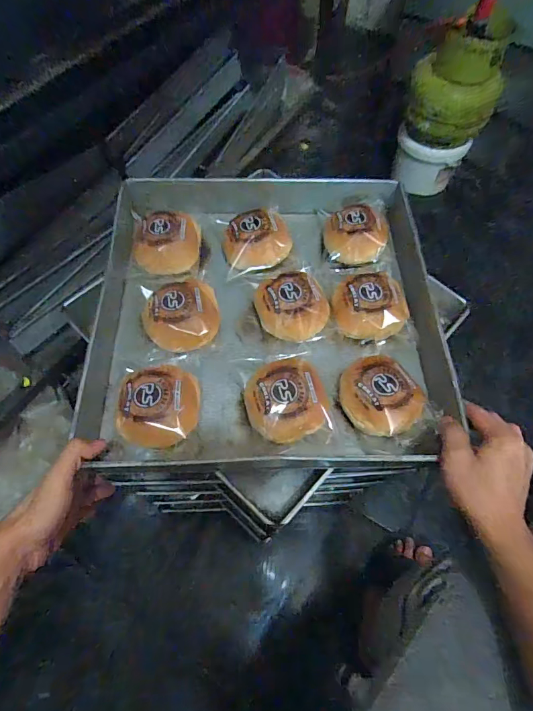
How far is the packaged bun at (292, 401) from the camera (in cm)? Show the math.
Opposite edges: (272, 362), (298, 441)
True span ≈ 9.8 cm
Span in pixels = √((298 − 272)² + (441 − 362)²) = 83 px
Focal length ≈ 400 px
Distance = focal length × true span ÷ span in pixels = 400 × 9.8 ÷ 83 = 47.2 cm
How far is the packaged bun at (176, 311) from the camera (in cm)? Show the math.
Opposite edges: (141, 317), (220, 317)
True span ≈ 10.0 cm
Span in pixels = 220 − 141 = 79 px
Distance = focal length × true span ÷ span in pixels = 400 × 10.0 ÷ 79 = 50.6 cm
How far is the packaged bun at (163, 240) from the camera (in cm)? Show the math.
Opposite edges: (132, 243), (201, 243)
True span ≈ 9.6 cm
Span in pixels = 201 − 132 = 69 px
Distance = focal length × true span ÷ span in pixels = 400 × 9.6 ÷ 69 = 55.7 cm
